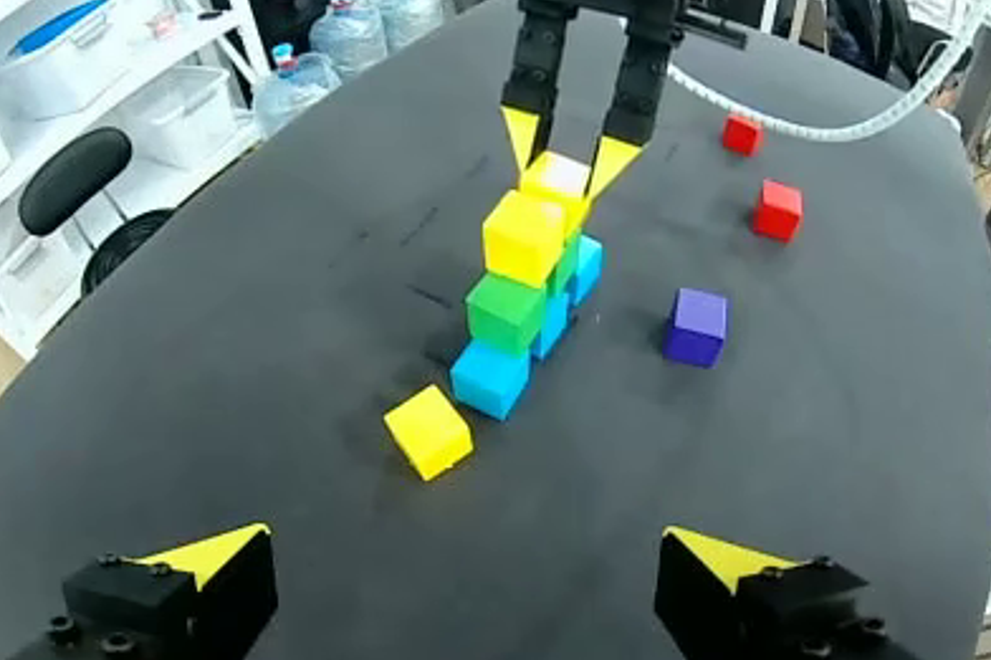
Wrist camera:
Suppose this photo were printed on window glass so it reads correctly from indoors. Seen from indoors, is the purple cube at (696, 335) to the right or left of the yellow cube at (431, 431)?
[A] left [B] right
B
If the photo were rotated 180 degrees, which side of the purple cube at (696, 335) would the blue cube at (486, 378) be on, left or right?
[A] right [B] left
A
